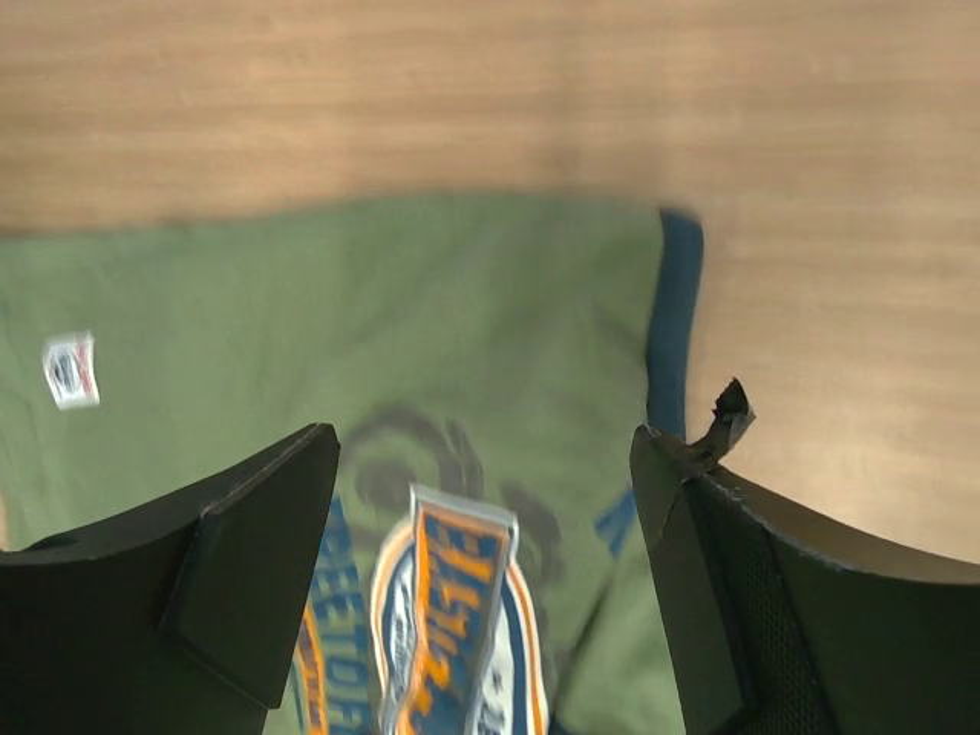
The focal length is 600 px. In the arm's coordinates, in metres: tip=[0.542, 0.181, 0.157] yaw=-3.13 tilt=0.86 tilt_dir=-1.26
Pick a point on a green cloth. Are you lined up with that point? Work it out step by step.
Green cloth: pixel (464, 333)
Where the gripper would land if it went straight down: (576, 391)
Gap right in the image: about -0.053 m
Gap up in the image: about 0.026 m
Image right, in the arm's axes = (cos(yaw), sin(yaw)) = (cos(-3.13), sin(-3.13)) = (-1.000, -0.012)
Image up, in the arm's axes = (-sin(yaw), cos(yaw)) = (0.012, -1.000)
Move = gap right * image right + gap up * image up = -0.053 * (-1.000, -0.012) + 0.026 * (0.012, -1.000) = (0.053, -0.025) m
Target = tip + move = (0.542, 0.181) + (0.053, -0.025) = (0.595, 0.156) m
Distance to move = sqrt(0.053^2 + (-0.025)^2) = 0.059 m
Lined up (within 0.02 m)? 0.059 >= 0.02, so no
